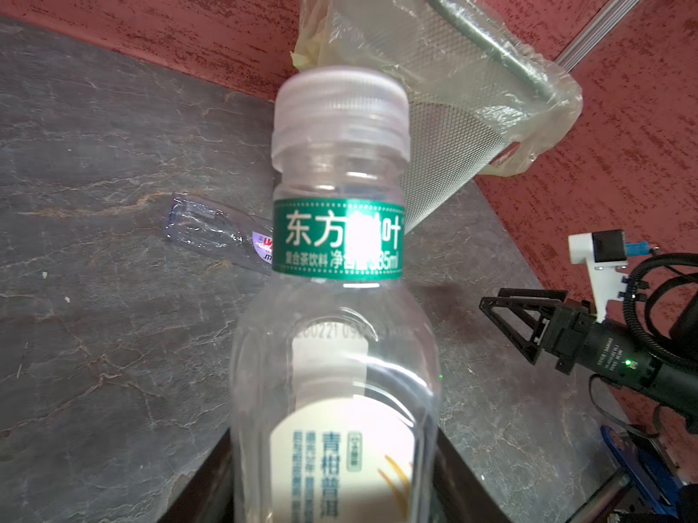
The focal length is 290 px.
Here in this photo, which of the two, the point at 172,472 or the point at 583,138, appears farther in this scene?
the point at 583,138

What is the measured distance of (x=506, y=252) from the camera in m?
0.725

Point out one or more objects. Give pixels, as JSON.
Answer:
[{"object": "clear plastic bottle", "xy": [337, 317]}]

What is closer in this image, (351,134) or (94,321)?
(351,134)

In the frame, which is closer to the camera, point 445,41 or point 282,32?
point 445,41

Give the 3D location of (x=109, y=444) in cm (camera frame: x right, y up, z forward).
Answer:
(-17.8, -12.7, 20.8)

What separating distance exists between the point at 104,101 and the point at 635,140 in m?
0.962

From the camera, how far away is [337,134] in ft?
0.229

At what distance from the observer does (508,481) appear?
1.238ft

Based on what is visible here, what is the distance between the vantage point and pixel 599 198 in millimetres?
698

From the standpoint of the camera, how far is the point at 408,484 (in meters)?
0.064

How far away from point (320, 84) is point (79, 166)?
37.5 cm

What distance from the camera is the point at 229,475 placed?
69 millimetres

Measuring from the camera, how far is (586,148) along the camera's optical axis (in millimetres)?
718

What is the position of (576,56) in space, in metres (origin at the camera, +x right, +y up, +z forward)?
(0.533, 0.452, 0.726)

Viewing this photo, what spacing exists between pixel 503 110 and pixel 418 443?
25.2cm

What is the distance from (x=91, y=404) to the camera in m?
0.213

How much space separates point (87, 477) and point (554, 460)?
1.793 feet
